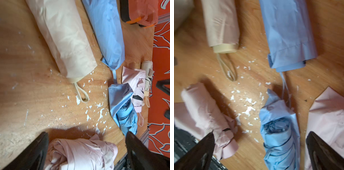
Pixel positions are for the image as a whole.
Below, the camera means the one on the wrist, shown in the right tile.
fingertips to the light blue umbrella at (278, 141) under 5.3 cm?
no

